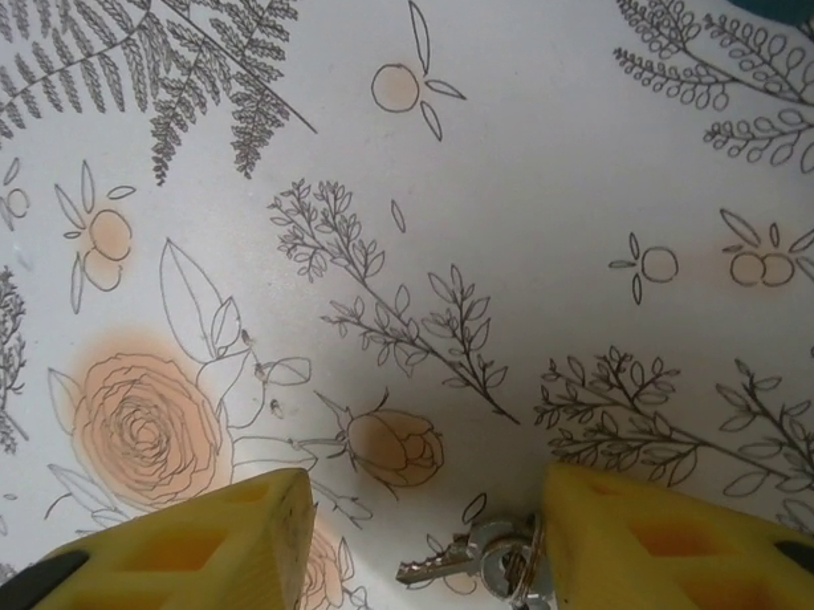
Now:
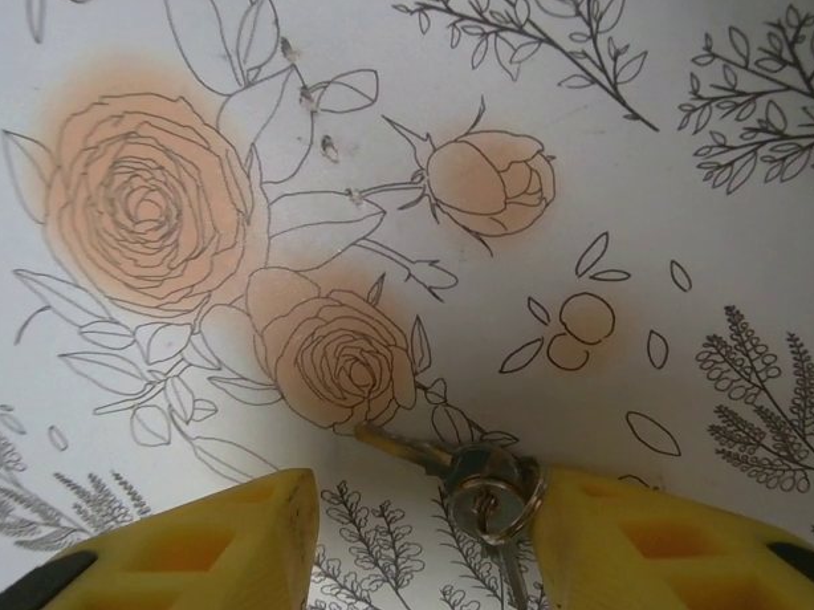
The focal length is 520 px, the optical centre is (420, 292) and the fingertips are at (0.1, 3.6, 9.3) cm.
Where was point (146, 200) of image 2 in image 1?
[144, 428]
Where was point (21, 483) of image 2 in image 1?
out of view
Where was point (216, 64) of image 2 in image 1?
[197, 341]
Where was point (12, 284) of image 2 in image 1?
[46, 474]
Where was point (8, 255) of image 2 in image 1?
[45, 454]
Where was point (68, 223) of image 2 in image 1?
[88, 437]
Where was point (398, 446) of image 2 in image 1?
out of view
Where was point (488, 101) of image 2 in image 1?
[391, 390]
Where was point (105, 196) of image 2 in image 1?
[115, 421]
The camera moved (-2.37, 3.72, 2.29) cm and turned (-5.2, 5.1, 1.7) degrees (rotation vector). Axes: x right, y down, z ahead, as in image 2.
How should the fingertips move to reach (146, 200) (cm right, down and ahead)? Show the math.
Same point in image 1: (144, 428)
Lens distortion: small
Corrected for the turn = (144, 428) rotated by (5.2, -5.1, -1.7) degrees = (92, 393)
Disparity in y = 393 - 200 = 193 px
Pixels from centre = 393 - 292 = 101 px
Depth = (focal length · move down - pixels from centre · move ahead) / disparity = (520 · 3.72 - 101 · 2.29) / 193 = (1934.4 - 231.29) / 193 = 1703.11 / 193 = 8.8 cm
Right of the camera = (x - centre x) · depth / focal length = (146 - 420) · 8.8 / 520 = -4.6 cm
Down from the camera = (y - centre y) · depth / focal length = (200 - 292) · 8.8 / 520 = -1.6 cm
From the fingertips = (right, down, depth) - fingertips = (-4.6, -1.6, 8.8) - (0.1, 3.6, 9.3) = (-4.7, -5.2, -0.5) cm
Is that point where the fingertips would close? no
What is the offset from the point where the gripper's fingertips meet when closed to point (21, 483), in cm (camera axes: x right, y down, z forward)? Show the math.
Same point in image 1: out of view, so can't triangulate
Depth ≈ 10.8 cm
Right of the camera = (x - centre x) · depth / focal length = (21 - 420) · 10.8 / 520 = -8.3 cm
Down from the camera = (y - centre y) · depth / focal length = (483 - 292) · 10.8 / 520 = 4.0 cm
From the fingertips = (right, down, depth) - fingertips = (-8.3, 4.0, 10.8) - (0.1, 3.6, 9.3) = (-8.4, 0.4, 1.5) cm
Is that point where the fingertips would close? no
